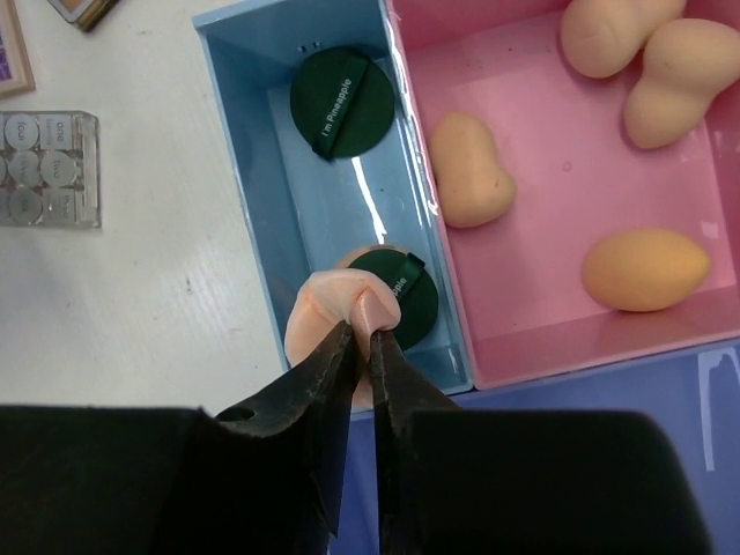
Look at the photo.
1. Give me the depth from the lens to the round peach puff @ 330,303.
14.3 cm.
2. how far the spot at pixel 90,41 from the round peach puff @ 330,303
23.4 cm.
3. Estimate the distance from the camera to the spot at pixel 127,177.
26.0 cm.
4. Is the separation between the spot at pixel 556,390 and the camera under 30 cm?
Yep.
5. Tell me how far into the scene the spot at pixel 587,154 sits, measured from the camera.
23.3 cm.
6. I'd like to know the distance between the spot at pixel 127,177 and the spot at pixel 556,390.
26.8 cm.
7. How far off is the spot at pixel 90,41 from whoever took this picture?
25.5 cm.
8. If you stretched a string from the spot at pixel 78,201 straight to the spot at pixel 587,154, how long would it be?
27.9 cm.
